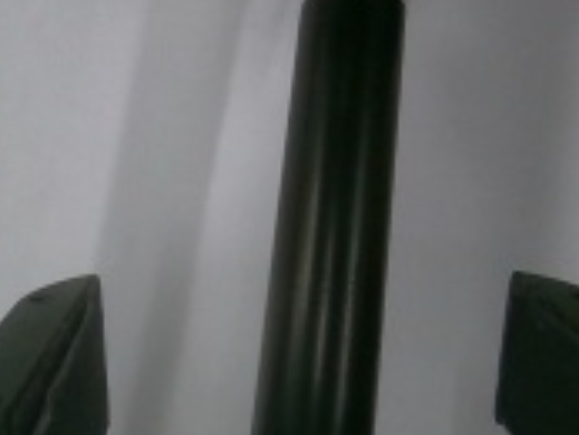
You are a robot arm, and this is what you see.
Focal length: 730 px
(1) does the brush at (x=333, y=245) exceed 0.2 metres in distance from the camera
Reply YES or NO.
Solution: NO
